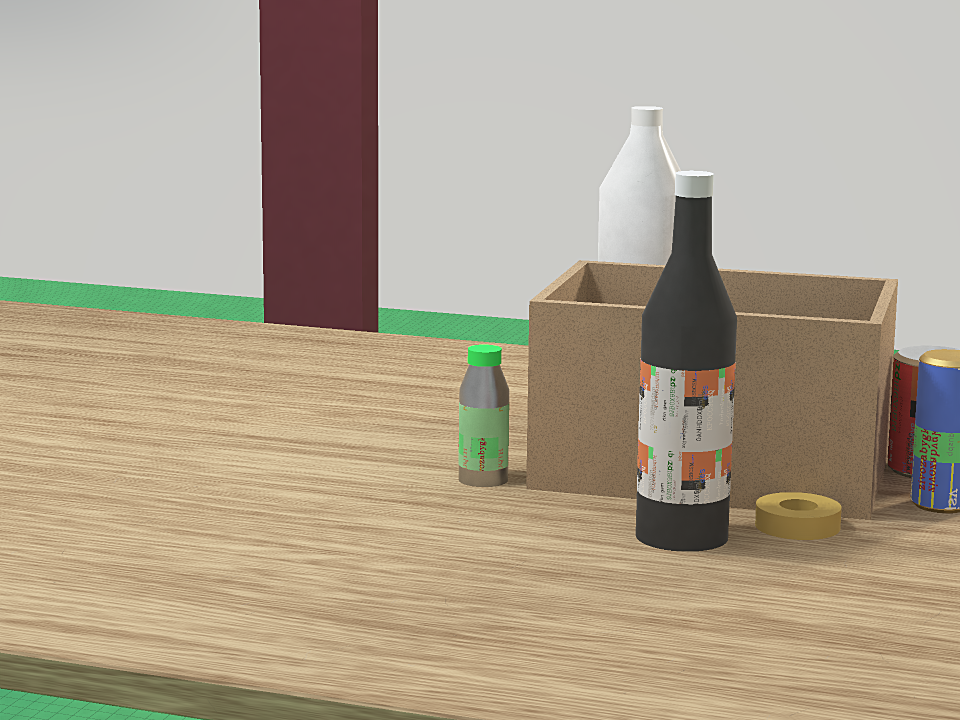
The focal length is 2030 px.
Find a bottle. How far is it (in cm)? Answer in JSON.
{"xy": [484, 419], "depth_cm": 178.7}
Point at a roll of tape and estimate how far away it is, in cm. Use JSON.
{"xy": [798, 516], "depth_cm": 166.7}
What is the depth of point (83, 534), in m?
1.663
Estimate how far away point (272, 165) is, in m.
3.402
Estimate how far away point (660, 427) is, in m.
1.620
